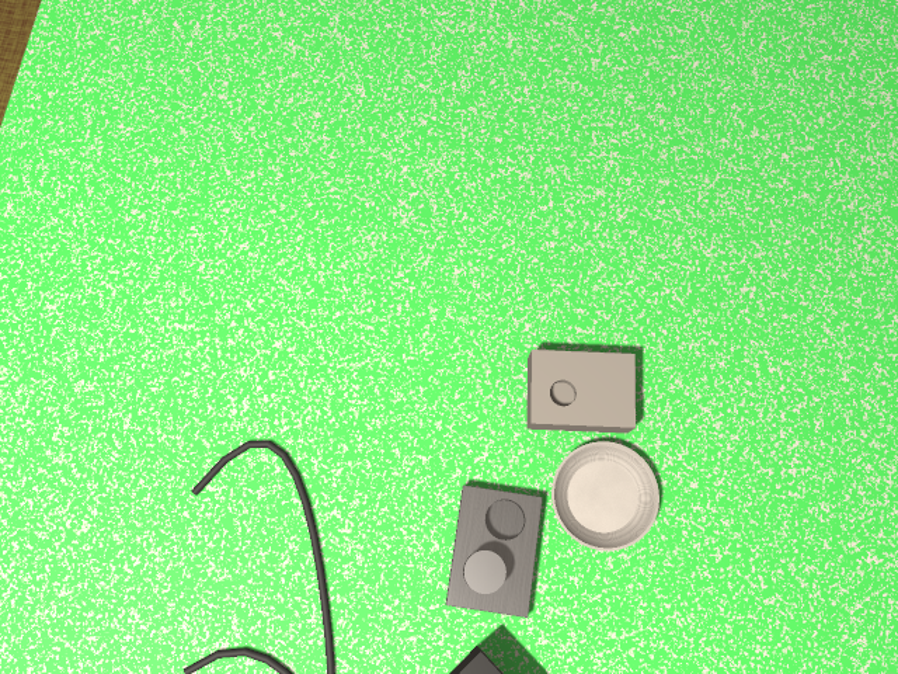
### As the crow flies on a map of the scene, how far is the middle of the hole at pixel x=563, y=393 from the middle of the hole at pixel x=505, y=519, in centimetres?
~11.1 cm

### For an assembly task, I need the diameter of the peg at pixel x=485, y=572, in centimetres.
~3.2 cm

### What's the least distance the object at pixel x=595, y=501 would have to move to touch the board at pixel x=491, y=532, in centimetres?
~0.8 cm

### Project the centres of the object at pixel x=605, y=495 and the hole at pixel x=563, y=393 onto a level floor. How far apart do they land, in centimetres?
~8.8 cm

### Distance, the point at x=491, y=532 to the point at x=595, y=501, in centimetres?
~9.0 cm

